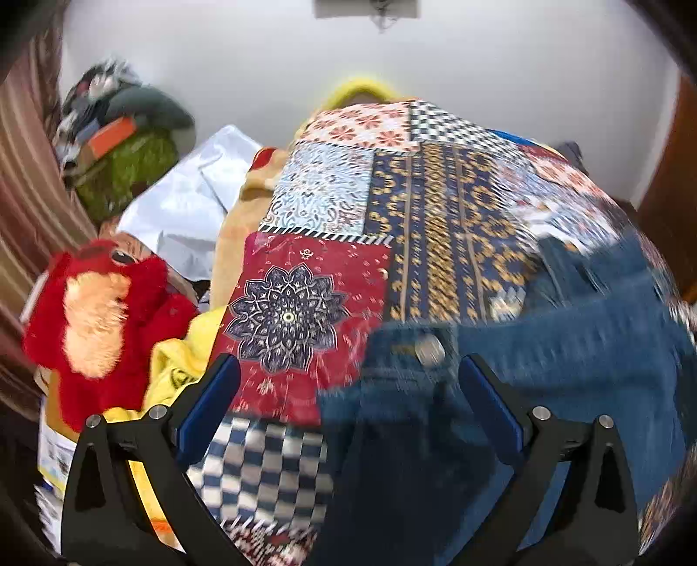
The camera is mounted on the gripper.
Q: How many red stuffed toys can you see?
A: Just one
Q: Has the metal button at (429, 348) got more than 10 inches of space between it and the camera?
A: no
Q: For this image, determine the depth of the patchwork bedspread at (331, 205).
A: 12.8 inches
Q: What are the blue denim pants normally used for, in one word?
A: Wearing
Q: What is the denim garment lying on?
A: It is lying on a colourful patchwork cloth spread over what looks like a bed.
